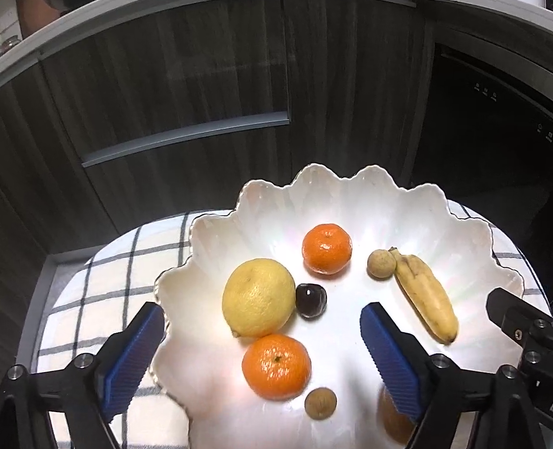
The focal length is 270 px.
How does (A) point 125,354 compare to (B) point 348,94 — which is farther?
(B) point 348,94

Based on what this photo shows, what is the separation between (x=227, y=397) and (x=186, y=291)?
8.5 cm

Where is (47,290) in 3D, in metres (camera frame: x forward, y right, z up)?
(0.774, -0.899, -0.256)

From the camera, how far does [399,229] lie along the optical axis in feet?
0.84

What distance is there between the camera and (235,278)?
193 millimetres

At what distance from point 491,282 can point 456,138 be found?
21.57 inches

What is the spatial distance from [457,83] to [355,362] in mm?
668

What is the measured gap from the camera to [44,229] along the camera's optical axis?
0.72m

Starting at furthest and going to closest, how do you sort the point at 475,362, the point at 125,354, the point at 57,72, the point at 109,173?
the point at 109,173
the point at 57,72
the point at 475,362
the point at 125,354

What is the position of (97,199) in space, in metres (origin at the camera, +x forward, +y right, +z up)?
(0.708, -0.546, 0.081)

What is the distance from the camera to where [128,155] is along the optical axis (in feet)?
2.10

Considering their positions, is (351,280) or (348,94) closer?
(351,280)

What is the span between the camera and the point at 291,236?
26.3cm

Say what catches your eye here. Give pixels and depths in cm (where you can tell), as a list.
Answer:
- dark cherry (310, 300): 20.6 cm
- small banana (425, 295): 20.1 cm
- lemon (259, 298): 18.0 cm
- white scalloped bowl (398, 205): 25.4 cm
- brown kiwi (393, 418)

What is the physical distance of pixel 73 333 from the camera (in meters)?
0.21

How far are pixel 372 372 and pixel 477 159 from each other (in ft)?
1.94

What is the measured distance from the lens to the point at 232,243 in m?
0.24

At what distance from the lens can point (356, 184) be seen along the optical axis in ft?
0.86
